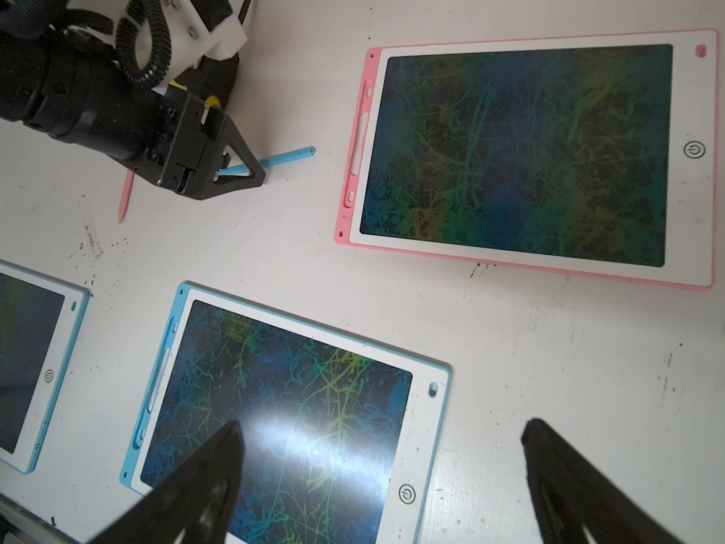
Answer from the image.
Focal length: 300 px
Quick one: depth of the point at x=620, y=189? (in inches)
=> 8.8 in
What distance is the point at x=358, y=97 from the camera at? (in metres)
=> 0.300 m
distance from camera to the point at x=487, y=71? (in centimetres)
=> 26.7 cm
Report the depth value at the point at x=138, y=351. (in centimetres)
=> 33.1 cm
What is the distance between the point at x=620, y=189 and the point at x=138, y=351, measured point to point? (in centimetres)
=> 46.5 cm
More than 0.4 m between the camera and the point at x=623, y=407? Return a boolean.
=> false
